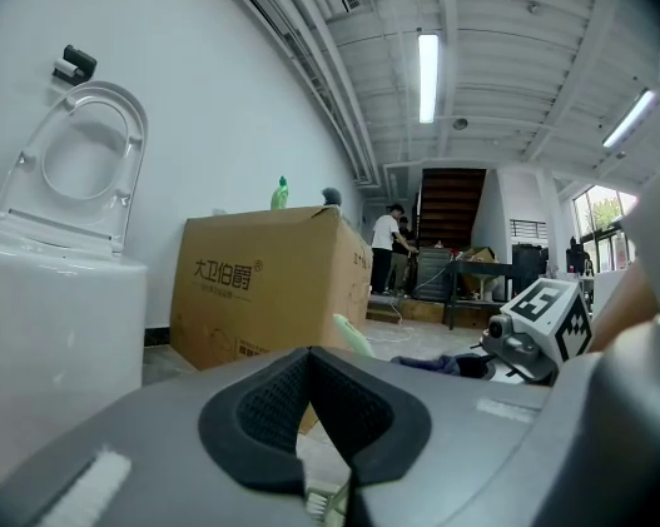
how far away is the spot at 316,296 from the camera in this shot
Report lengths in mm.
485 millimeters
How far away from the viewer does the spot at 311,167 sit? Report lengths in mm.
1972 millimeters
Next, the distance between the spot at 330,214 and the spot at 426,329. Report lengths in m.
2.179 meters
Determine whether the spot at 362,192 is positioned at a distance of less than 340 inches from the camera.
yes
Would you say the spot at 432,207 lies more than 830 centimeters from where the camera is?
no
